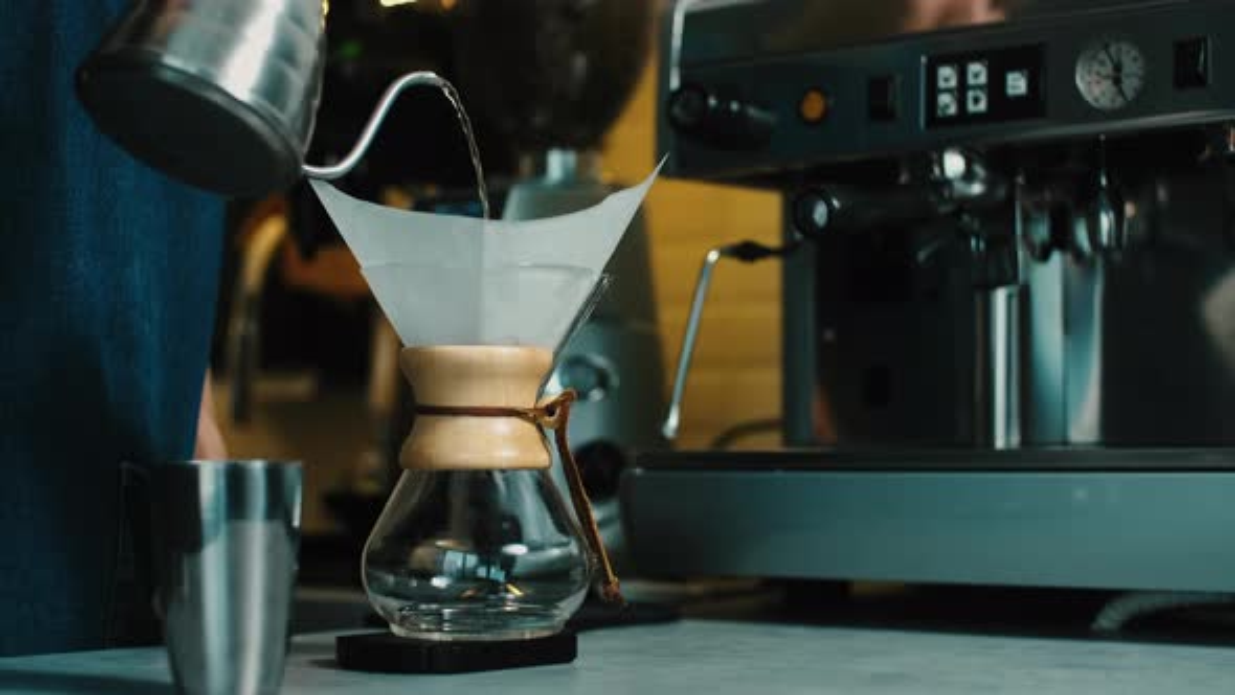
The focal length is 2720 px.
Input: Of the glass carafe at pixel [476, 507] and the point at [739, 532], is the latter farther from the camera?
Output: yes
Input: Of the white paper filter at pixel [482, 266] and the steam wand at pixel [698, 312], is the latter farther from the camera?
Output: yes
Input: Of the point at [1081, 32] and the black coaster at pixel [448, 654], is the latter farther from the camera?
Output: no
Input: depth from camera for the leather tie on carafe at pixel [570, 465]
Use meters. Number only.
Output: 1.61
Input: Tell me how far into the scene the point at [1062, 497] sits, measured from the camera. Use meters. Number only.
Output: 1.79
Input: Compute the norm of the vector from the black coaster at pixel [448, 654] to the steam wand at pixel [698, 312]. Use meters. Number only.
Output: 0.54
